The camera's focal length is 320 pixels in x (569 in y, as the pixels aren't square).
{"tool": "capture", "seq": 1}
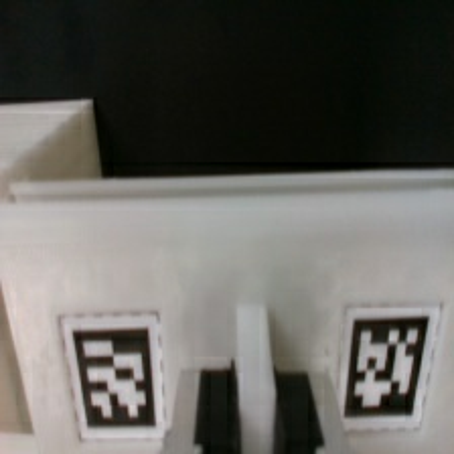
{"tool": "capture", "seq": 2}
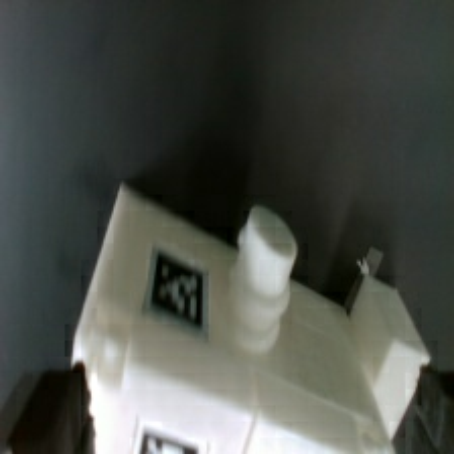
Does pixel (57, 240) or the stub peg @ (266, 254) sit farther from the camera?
pixel (57, 240)

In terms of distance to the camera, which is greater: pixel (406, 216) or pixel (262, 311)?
pixel (406, 216)

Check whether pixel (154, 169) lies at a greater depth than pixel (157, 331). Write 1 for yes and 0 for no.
1

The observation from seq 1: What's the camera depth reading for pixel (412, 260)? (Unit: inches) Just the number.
4

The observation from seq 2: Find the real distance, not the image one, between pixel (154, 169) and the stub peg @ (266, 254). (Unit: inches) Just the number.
2

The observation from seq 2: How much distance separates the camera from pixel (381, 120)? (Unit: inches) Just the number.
6

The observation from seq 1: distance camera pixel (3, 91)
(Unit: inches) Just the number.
5

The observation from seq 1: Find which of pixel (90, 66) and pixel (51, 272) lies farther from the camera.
pixel (90, 66)

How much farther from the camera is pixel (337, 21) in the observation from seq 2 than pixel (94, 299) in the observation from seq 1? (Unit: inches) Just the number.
1

